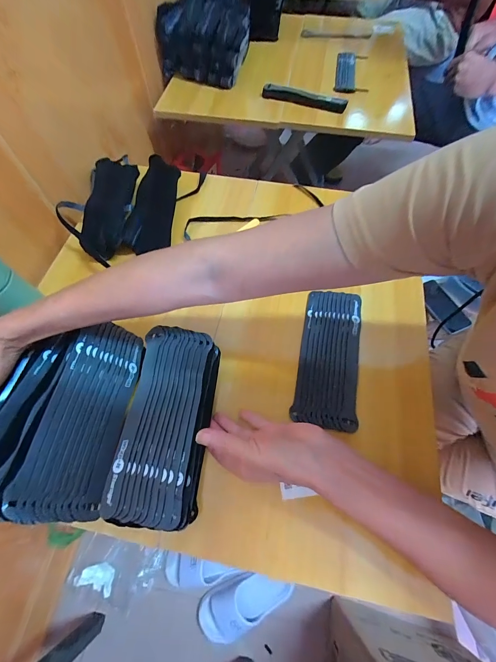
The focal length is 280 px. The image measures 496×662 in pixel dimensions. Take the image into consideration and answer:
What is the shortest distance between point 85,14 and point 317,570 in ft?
3.27

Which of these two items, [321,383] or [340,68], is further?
[340,68]

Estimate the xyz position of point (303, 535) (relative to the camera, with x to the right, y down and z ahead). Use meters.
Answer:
(0.059, 0.217, 0.300)

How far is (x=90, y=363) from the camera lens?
0.32m

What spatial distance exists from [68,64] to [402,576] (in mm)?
1090

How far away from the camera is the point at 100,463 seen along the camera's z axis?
0.989 feet

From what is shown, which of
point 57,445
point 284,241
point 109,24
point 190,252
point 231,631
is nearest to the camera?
point 284,241

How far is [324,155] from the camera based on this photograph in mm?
1121

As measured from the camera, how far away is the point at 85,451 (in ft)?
0.97

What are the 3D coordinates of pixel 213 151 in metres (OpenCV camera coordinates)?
(-0.119, -0.618, 0.975)

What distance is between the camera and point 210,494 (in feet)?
1.04

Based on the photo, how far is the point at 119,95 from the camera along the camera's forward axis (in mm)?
727

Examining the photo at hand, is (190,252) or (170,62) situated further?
(170,62)

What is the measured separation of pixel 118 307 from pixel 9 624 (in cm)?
94.2

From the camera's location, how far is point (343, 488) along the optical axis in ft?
0.77

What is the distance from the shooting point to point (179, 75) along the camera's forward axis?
716mm

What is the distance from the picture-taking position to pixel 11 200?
0.39 meters

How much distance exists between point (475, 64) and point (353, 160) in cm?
50.4

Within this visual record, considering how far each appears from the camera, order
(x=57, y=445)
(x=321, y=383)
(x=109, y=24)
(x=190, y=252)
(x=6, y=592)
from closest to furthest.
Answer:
(x=190, y=252) → (x=57, y=445) → (x=321, y=383) → (x=109, y=24) → (x=6, y=592)

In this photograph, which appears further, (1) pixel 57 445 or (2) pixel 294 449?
(1) pixel 57 445

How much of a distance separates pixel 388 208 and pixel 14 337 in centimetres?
35.1

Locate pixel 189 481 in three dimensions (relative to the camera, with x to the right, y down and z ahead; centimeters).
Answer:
(-6.1, 15.7, 29.5)

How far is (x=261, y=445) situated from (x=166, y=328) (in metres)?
0.18
